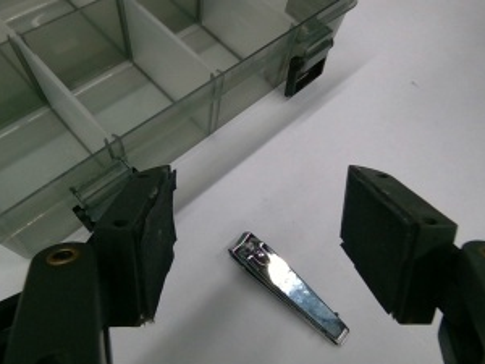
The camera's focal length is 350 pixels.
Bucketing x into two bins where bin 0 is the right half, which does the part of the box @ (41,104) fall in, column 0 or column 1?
Column 1.

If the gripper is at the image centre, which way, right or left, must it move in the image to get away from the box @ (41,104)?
Right.

